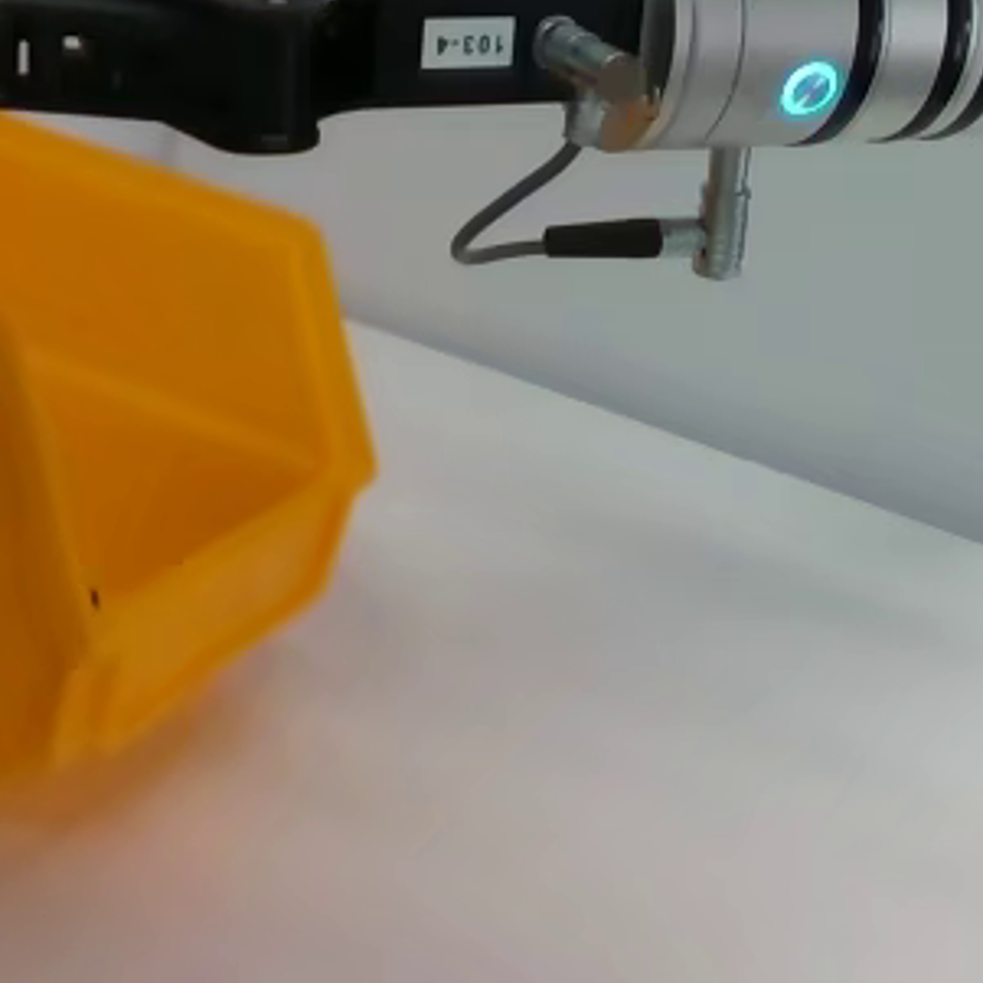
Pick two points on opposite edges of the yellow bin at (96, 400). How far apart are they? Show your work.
True size ≈ 17.2 cm
Opposite edges: (66, 812), (110, 151)
Size in pixels = √((110 − 66)² + (812 − 151)²) = 662 px
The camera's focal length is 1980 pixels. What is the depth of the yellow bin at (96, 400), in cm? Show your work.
Depth = focal length × true size / size in pixels = 1980 × 17.2 / 662 = 51.4 cm
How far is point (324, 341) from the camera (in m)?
0.531
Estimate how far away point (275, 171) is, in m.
0.872
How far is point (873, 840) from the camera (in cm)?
55.2
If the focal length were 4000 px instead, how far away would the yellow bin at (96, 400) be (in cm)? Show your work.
Depth = focal length × true size / size in pixels = 4000 × 17.2 / 662 = 103.9 cm
